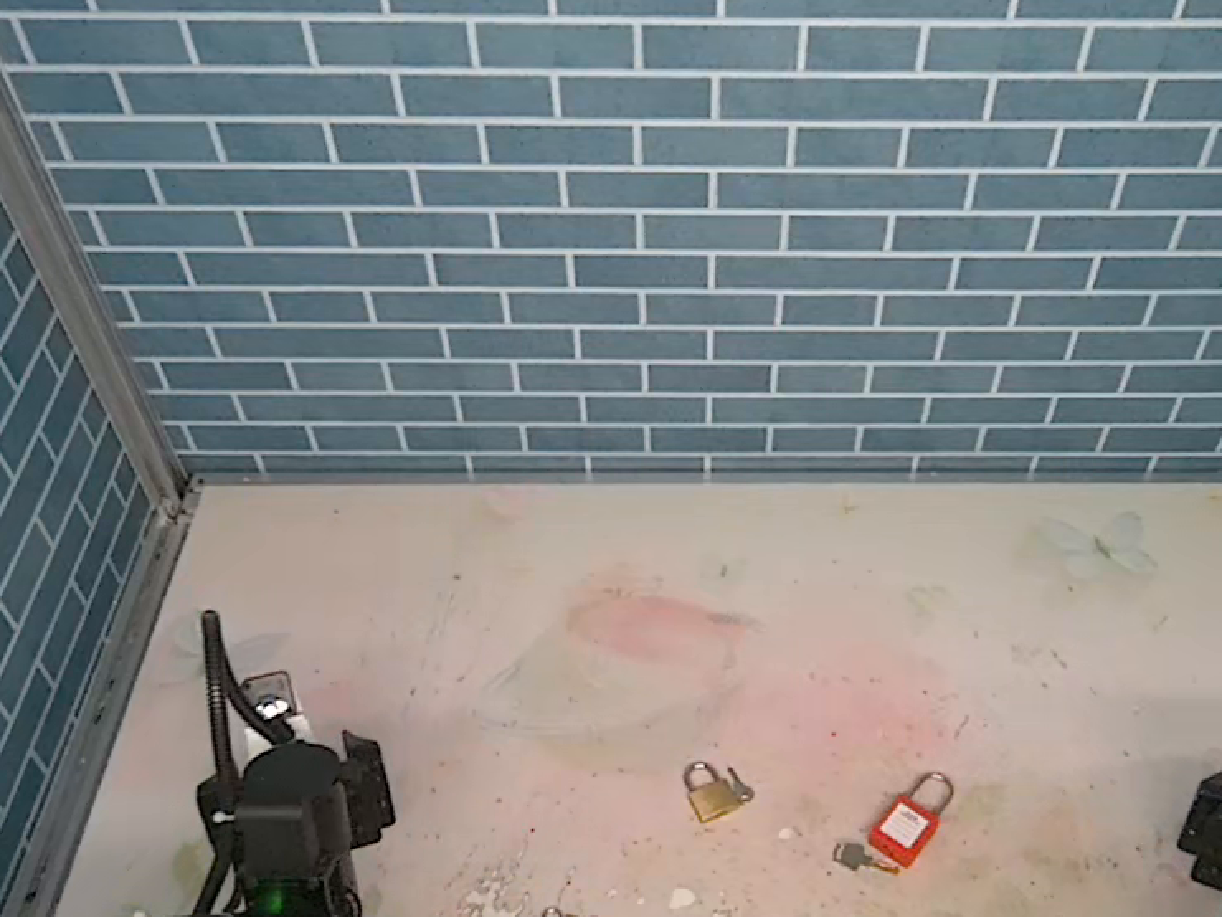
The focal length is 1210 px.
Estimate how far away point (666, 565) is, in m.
1.17
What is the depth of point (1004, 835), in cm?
98.4
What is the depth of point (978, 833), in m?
0.98
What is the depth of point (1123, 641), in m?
1.12
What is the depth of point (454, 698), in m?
1.07
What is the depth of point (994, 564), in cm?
117.3
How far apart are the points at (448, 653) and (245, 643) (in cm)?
18.5
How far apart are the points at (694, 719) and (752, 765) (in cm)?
6.6
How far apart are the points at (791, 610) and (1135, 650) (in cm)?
31.7
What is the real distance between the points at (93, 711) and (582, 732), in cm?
46.2
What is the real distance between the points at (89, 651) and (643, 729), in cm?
53.0
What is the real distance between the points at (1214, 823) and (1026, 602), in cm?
35.2
